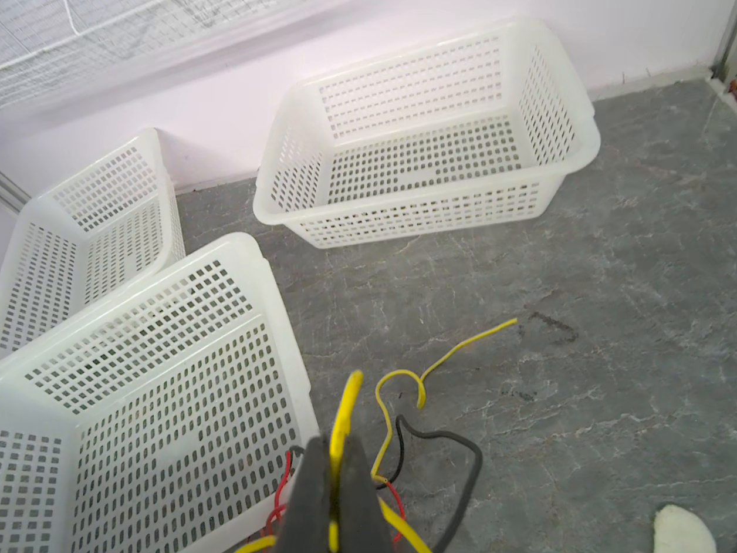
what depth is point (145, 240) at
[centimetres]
62.6 centimeters
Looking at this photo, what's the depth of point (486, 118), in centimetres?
55.3 centimeters
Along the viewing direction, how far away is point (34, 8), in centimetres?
45.4 centimeters
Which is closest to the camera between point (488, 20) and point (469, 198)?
point (469, 198)
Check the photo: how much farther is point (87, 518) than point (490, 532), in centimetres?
7.8 centimeters
